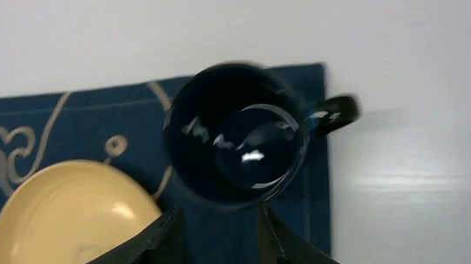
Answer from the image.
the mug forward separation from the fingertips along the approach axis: 5 in
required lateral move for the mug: right
